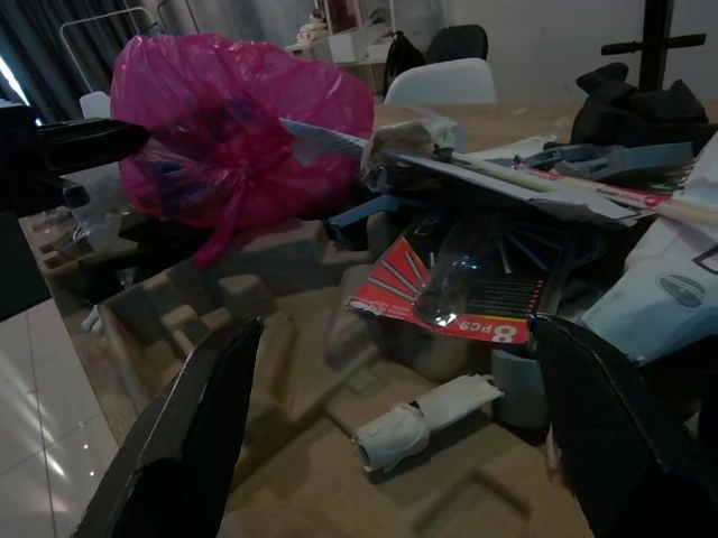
Q1. what's the real distance the point at (153,279) to the red card at (450,296)
[m] No need to be exact. It may not be in the frame, in which case answer 'null'.
A1. 0.22

Q2. At which pixel can you see a rolled white paper, and how far away, in m? It may not be in the frame, in which case answer 'null'.
A2. (421,416), 0.19m

